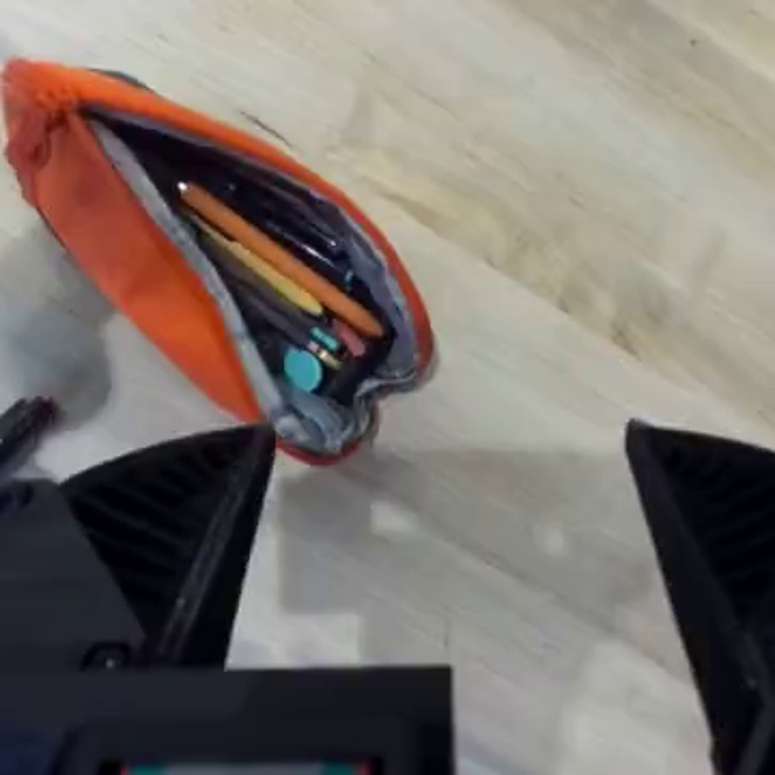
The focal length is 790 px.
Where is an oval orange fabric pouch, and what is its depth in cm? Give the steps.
Pixel: (151, 270)
Edge pixels: (34, 60), (382, 397)
Apparent span = sqrt((382 - 34)^2 + (397 - 60)^2) = 484 px
Physical span: about 20.8 cm
Distance = focal length * physical span / apparent span = 790 * 20.8 / 484 = 34.0 cm
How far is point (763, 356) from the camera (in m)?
0.441
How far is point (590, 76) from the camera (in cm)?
44.4
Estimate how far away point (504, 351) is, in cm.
42.3
